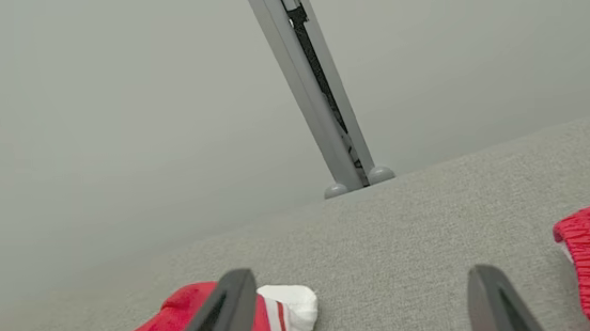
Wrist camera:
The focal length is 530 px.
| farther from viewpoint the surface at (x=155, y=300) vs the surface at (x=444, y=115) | The surface at (x=444, y=115) |
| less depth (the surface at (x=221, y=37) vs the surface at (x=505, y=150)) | The surface at (x=505, y=150) |
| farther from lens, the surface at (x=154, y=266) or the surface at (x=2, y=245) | The surface at (x=2, y=245) |
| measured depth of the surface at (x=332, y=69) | 0.717m |
